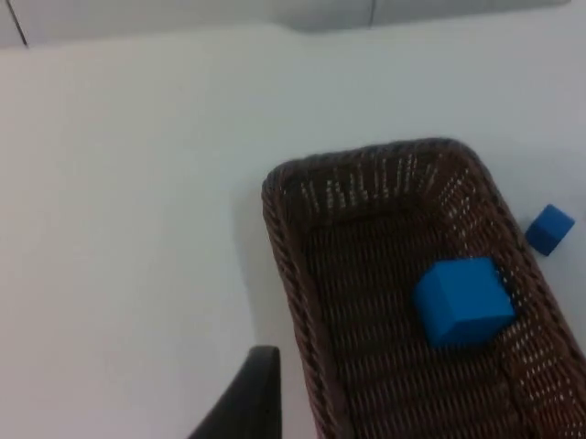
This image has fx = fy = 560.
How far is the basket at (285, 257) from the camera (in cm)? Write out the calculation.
Actual span: about 19.2 cm
Edges: (295, 334), (541, 274)
Apparent span = sqrt((541 - 295)^2 + (334 - 274)^2) = 253 px
Depth = focal length * actual span / apparent span = 560 * 19.2 / 253 = 42.5 cm
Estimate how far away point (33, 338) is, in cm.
44.2
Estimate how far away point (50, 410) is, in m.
0.415
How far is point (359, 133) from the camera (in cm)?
58.6
